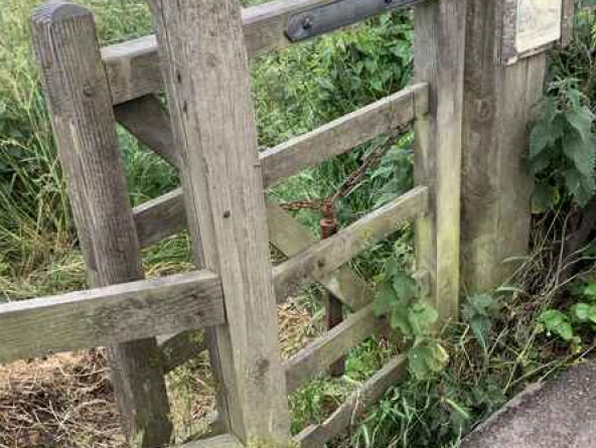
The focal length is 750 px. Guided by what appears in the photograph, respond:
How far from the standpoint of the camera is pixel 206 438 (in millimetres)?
2150

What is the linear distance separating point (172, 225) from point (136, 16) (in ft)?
11.5

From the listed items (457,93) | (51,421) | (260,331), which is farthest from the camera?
(51,421)

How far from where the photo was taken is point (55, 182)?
12.9ft

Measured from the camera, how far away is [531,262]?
3.04m

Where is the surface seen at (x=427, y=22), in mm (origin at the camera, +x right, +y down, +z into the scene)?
(429, -668, 2435)

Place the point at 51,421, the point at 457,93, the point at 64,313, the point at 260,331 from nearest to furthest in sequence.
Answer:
the point at 64,313 → the point at 260,331 → the point at 457,93 → the point at 51,421

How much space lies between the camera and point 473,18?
2532 millimetres

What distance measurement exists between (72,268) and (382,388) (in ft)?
5.98

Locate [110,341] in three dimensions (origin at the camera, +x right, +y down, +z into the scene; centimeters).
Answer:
(-43, 27, 175)

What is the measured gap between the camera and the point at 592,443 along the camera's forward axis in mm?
2536

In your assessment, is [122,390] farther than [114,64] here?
Yes

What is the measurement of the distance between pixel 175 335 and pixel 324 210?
767mm

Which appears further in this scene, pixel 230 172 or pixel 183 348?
pixel 183 348

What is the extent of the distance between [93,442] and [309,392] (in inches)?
38.0

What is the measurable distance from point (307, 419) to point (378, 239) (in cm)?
91

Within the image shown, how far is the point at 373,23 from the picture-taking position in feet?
13.1

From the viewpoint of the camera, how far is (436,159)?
260 cm

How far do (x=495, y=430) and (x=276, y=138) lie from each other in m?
2.37

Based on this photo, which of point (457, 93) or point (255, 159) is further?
point (457, 93)

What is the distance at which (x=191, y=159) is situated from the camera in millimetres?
1772

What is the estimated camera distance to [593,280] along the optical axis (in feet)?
9.88

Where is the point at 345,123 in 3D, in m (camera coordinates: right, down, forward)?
(0.15, -0.31, 2.30)
